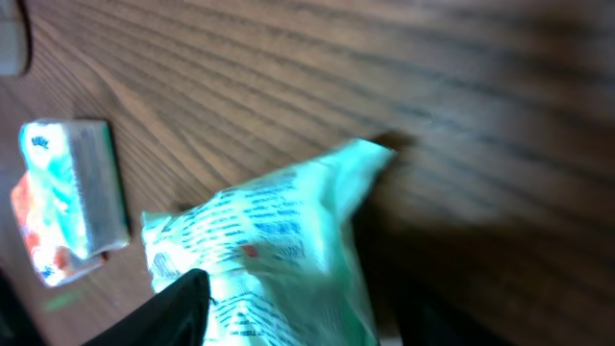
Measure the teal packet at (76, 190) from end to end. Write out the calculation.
Actual span ≈ 7.5 cm
Opposite edges: (60, 121), (93, 256)
Apparent span = √((93 - 60)² + (256 - 121)²) = 139 px
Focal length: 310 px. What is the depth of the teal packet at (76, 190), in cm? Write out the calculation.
Depth = focal length × actual span / apparent span = 310 × 7.5 / 139 = 16.7 cm
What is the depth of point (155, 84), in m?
0.14
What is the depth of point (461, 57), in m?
0.07
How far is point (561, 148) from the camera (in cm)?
6.8
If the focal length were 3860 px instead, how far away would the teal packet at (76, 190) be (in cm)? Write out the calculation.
Depth = focal length × actual span / apparent span = 3860 × 7.5 / 139 = 208.3 cm
